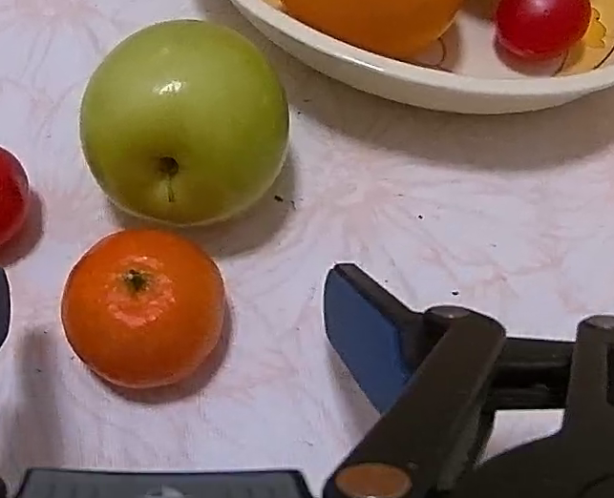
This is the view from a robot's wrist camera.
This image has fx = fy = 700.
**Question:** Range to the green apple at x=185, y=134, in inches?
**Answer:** Estimated at 6.5 in.

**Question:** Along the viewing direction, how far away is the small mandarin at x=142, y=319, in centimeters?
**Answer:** 15.6 cm or so.

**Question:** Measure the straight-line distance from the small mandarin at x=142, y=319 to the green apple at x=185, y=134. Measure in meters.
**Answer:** ~0.045 m

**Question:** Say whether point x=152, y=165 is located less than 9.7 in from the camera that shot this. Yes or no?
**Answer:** Yes

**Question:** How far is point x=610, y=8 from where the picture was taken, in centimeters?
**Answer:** Its depth is about 24.8 cm.

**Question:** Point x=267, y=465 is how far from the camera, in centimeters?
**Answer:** I'd say 16.9 cm.

